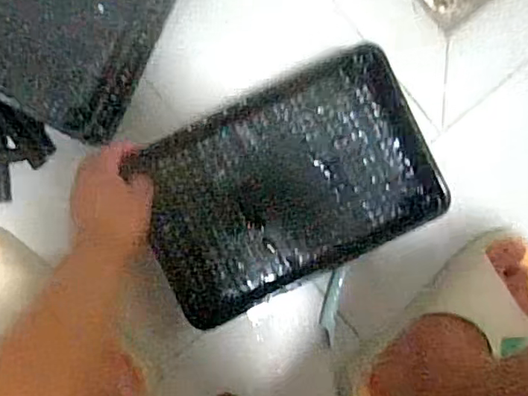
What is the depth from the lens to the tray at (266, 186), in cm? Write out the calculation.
Edge pixels: (151, 251), (415, 120)
Physical size parallel to the image plane ≈ 34.2 cm
Size in the image = sqrt((415 - 151)^2 + (251 - 120)^2) = 295 px
Focal length ≈ 560 px
Depth = focal length * physical size / size in the image = 560 * 34.2 / 295 = 64.9 cm
